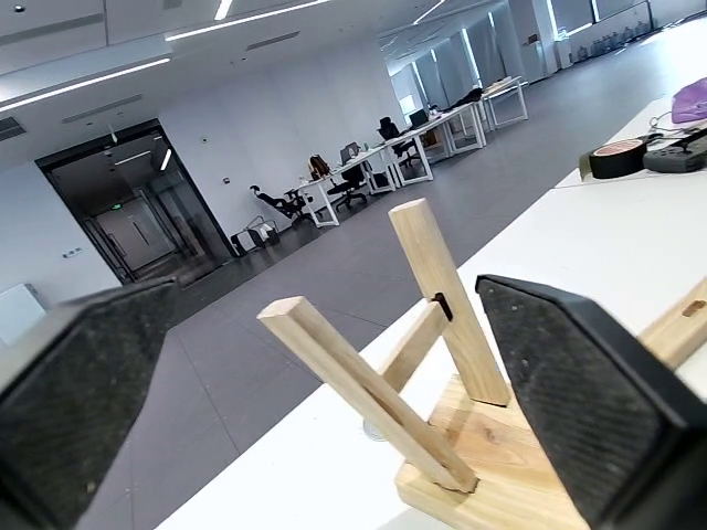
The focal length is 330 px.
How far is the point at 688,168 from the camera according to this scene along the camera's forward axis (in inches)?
23.81

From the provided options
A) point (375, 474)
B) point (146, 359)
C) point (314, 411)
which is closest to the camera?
point (146, 359)

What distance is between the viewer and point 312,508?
1.143 ft

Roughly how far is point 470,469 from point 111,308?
0.282 m

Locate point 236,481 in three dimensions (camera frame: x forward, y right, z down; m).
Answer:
(0.430, -0.144, 0.263)

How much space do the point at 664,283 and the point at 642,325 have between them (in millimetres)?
92

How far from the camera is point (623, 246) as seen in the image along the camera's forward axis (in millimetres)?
509

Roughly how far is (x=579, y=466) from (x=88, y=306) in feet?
0.312

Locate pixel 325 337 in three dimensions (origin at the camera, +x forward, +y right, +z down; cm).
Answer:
(20.6, -1.5, 3.7)

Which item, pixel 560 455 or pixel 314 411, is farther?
pixel 314 411

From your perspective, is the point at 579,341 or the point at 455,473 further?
the point at 455,473

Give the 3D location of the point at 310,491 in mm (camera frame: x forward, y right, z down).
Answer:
(367, -42, 235)

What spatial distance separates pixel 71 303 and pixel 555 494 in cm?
30.4

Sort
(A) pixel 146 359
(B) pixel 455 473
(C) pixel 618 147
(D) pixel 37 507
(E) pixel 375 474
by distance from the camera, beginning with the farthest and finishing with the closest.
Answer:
(C) pixel 618 147, (E) pixel 375 474, (B) pixel 455 473, (A) pixel 146 359, (D) pixel 37 507

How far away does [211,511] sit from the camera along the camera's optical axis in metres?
0.402

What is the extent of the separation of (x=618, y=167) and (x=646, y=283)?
0.447m

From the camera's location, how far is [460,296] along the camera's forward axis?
11.24 inches

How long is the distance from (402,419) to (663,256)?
457 mm

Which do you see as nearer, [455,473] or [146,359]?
[146,359]

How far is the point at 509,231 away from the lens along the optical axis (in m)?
0.768

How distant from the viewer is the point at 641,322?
36.1 cm

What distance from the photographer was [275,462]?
43.2cm

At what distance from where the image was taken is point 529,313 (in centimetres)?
7.2
